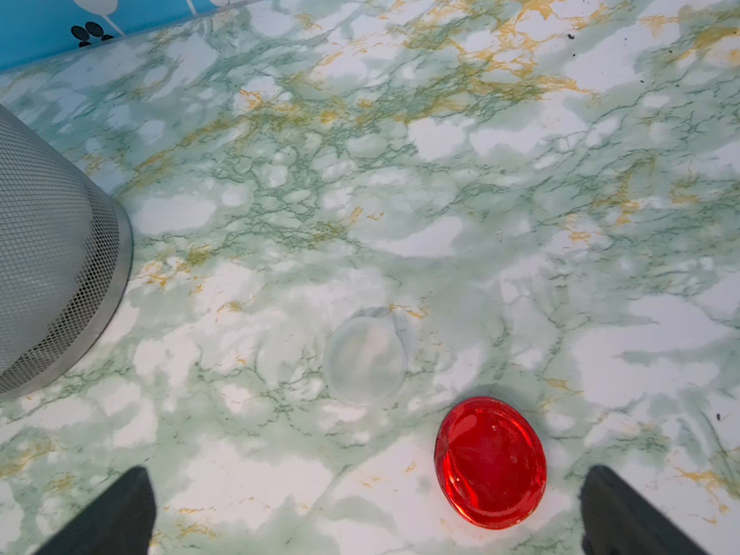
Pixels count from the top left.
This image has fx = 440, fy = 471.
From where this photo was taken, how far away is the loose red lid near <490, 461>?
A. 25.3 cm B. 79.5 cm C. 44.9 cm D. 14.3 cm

A

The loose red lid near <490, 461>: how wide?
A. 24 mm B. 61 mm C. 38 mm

B

